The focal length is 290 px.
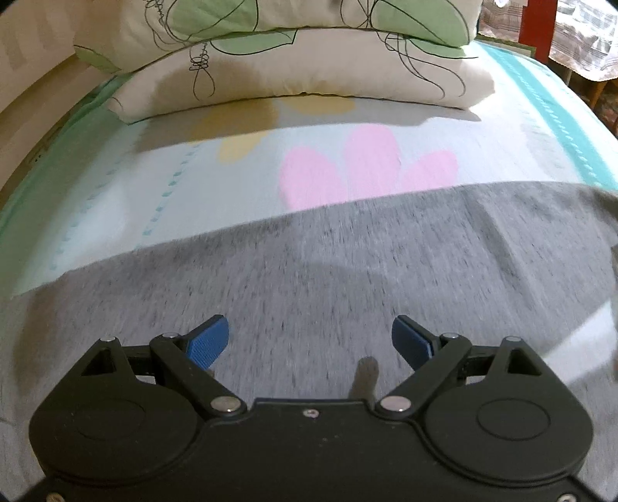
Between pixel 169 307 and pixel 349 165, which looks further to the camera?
pixel 349 165

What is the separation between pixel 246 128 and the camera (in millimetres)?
351

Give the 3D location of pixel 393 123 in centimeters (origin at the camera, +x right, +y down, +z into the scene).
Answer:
(9.7, -16.9, 33.0)

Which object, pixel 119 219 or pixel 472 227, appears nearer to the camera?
pixel 472 227

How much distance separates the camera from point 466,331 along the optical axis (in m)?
0.180

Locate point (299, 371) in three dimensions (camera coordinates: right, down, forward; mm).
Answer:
(-11, 75, 178)

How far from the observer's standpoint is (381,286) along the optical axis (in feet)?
0.680

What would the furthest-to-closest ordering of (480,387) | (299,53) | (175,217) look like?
(299,53) → (175,217) → (480,387)

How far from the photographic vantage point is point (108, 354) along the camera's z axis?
0.249ft

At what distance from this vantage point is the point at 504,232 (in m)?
0.224

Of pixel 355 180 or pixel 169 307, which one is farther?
pixel 355 180

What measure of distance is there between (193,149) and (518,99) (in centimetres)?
56.7

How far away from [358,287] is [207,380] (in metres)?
0.153

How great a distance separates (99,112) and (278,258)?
0.733 meters

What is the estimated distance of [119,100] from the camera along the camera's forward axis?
0.374 metres

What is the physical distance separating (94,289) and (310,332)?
22.6 centimetres

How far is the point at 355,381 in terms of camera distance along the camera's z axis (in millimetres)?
171

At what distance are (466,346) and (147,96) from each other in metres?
0.537

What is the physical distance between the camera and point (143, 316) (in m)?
0.209

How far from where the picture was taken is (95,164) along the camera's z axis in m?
0.372

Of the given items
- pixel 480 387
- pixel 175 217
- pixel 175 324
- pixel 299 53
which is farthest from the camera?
pixel 299 53

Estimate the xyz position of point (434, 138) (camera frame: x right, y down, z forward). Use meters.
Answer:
(0.143, -0.142, 0.308)

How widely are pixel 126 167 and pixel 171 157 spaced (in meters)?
0.086
